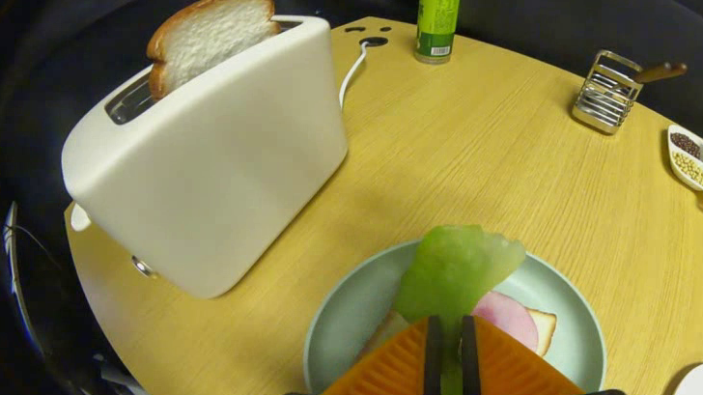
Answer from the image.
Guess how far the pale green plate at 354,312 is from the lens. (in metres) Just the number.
0.215
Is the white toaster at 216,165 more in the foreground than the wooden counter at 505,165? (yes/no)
Yes
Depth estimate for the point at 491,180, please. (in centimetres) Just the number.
30.5
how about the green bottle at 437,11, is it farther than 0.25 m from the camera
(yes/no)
Yes
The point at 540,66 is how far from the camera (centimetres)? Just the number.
49.1
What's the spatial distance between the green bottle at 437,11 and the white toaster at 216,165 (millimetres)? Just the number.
418
